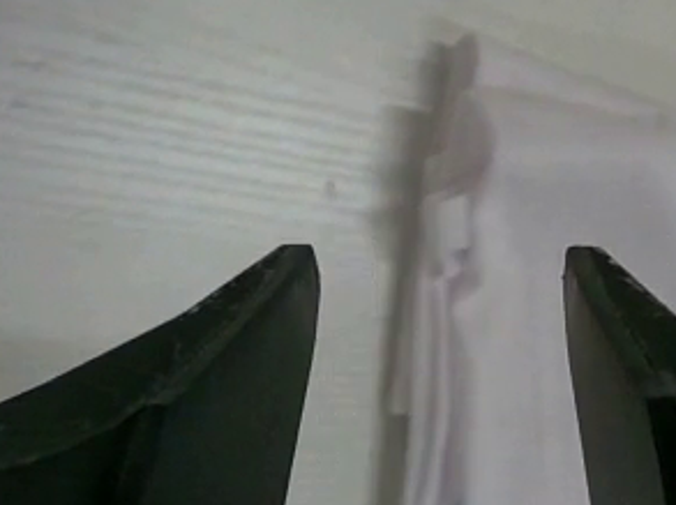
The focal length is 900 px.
Does the gap between the lens and the surface at (439, 240) exceed 4 inches? Answer yes or no.
=> Yes
How far does the surface at (42, 213) lie from the point of view of this shot? In inches, please. Digits only.
=> 8.7
What is the depth value of the surface at (614, 134)? In inches, please. Digits only.
=> 11.7
Need depth of the clothes near (667, 224) from the camera. In inches, please. Digits only.
=> 12.5
What is the depth value of the surface at (661, 187)? In inches, please. Digits only.
=> 12.3
how far away is the surface at (543, 430) from the camera in this shot
In inches, please. Digits only.
=> 11.3
Can you tell how far the surface at (363, 393) is from the camera? In inches, please. Digits only.
=> 10.2
